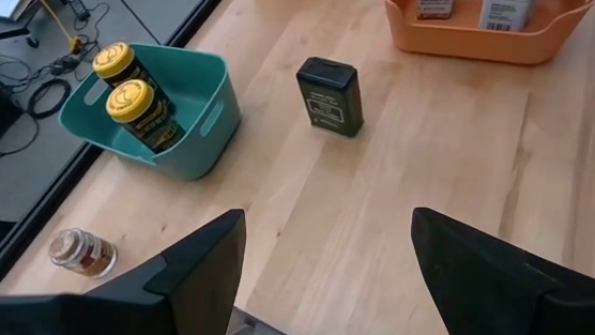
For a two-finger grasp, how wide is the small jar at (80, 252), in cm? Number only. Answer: 4.0
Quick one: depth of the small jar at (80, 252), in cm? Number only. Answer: 34.9
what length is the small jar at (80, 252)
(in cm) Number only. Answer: 6.7
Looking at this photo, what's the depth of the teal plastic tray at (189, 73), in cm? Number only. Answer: 45.0
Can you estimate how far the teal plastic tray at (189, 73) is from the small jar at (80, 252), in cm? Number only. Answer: 24.5
